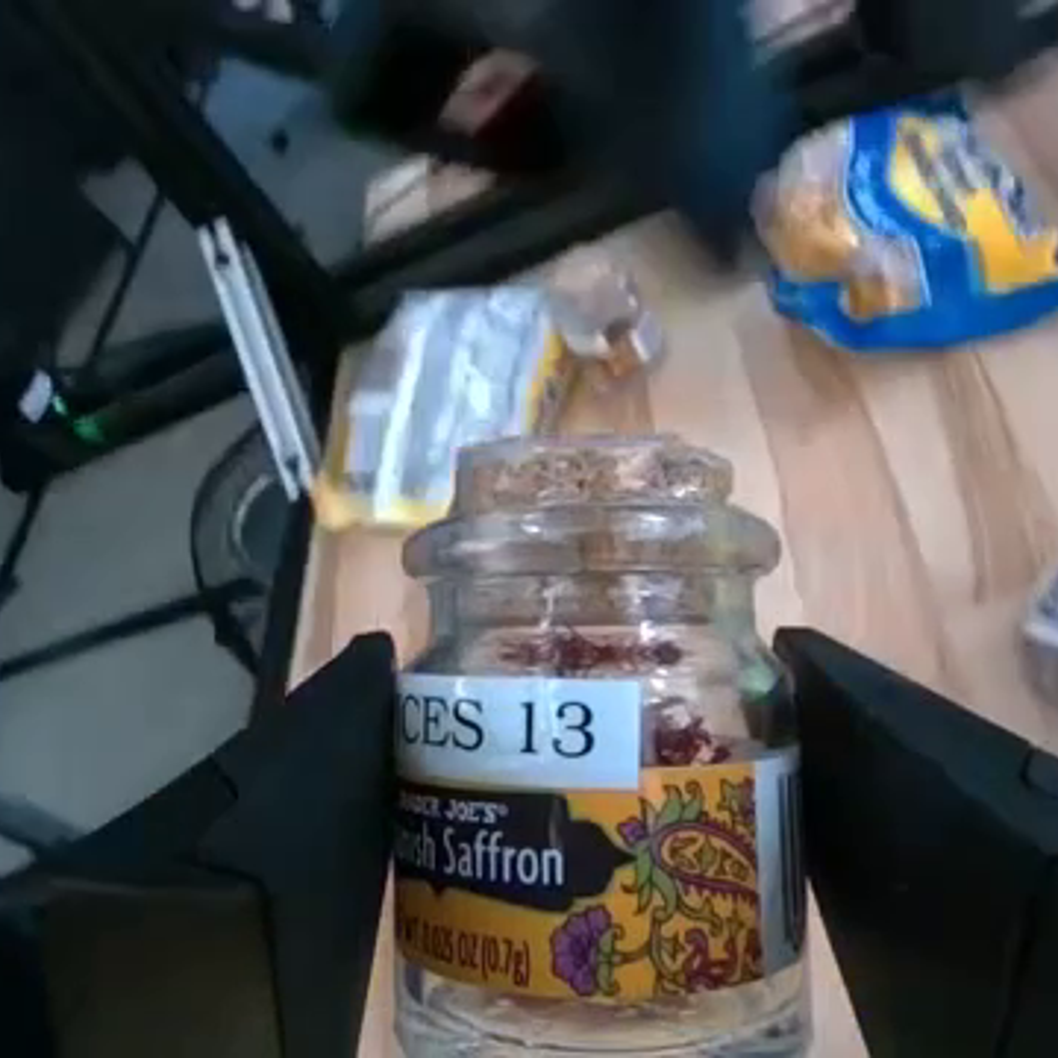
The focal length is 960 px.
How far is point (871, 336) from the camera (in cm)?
37.4
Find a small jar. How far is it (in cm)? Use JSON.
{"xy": [601, 897], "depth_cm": 8.0}
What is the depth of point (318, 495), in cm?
48.8
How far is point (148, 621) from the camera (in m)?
2.02
